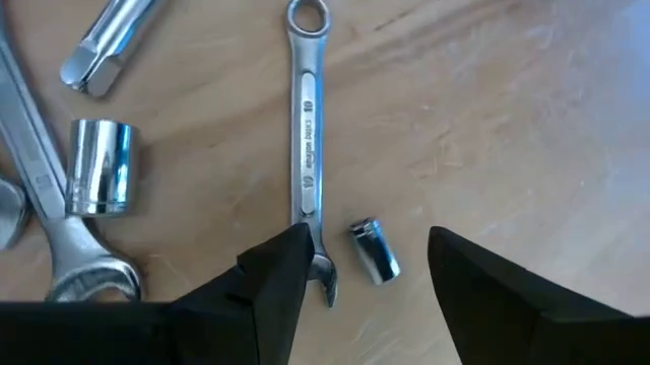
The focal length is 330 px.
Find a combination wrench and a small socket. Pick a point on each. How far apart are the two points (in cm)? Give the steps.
Combination wrench: pixel (304, 132), depth ~ 10.3 cm
Small socket: pixel (375, 249), depth ~ 10.3 cm
Offset across the image ~ 4.3 cm
Depth offset = 10.3 - 10.3 = 0.0 cm
Straight-line distance = sqrt(offset across the image**2 + depth offset**2) = sqrt(4.3**2 + 0.0**2) = 4.3 cm
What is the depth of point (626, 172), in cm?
12.9
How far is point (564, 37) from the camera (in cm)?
12.6
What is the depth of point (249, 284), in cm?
6.6
